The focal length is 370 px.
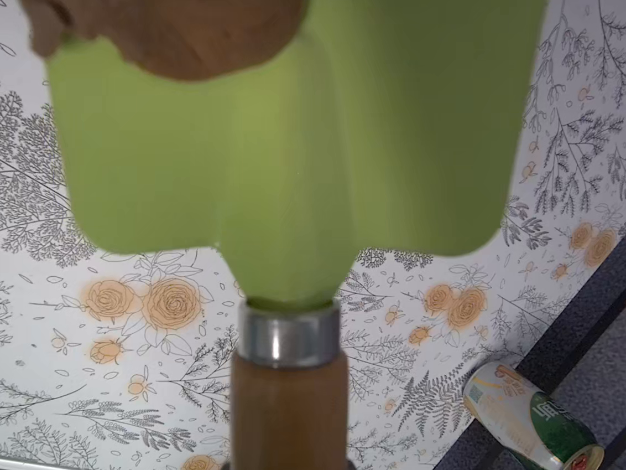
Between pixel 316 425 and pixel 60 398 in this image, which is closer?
pixel 316 425

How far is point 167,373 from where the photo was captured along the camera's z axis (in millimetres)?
268

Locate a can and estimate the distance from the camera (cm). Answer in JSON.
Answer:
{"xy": [534, 424], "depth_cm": 34.8}

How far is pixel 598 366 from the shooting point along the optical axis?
0.464 meters

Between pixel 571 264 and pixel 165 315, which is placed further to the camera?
pixel 571 264

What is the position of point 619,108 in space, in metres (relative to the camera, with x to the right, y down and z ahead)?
(0.271, -0.103, 0.367)

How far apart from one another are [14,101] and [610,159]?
48.0cm

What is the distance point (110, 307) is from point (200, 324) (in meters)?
0.063

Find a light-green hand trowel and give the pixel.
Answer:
(323, 137)

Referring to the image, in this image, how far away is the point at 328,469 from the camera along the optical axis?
0.068 metres

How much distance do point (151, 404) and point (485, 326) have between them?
0.336 metres

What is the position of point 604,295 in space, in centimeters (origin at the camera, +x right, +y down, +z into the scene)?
(36.4, 7.4, 49.5)

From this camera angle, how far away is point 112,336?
24.1 centimetres

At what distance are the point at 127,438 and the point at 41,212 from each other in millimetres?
176

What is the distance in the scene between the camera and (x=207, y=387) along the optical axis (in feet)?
0.938

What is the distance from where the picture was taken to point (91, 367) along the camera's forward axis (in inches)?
9.53

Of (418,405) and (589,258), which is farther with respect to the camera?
(589,258)

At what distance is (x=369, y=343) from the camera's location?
342 mm

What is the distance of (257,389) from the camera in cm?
6.6
